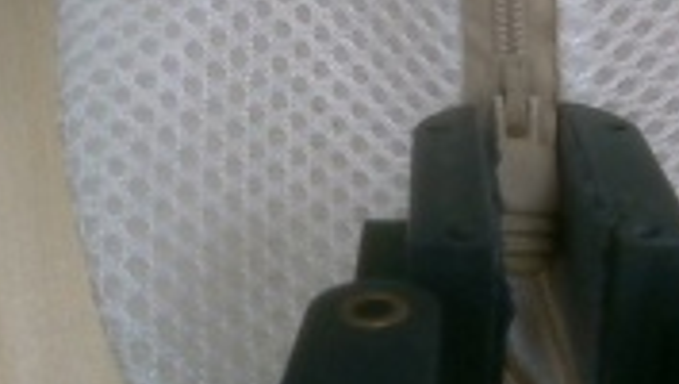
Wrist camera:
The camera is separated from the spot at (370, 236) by 3.1 inches.
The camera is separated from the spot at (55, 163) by 5.9 inches.
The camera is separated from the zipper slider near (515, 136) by 3.8 inches.
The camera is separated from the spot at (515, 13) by 3.9 inches.
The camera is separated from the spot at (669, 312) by 2.8 inches.
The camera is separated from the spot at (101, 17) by 5.3 inches.
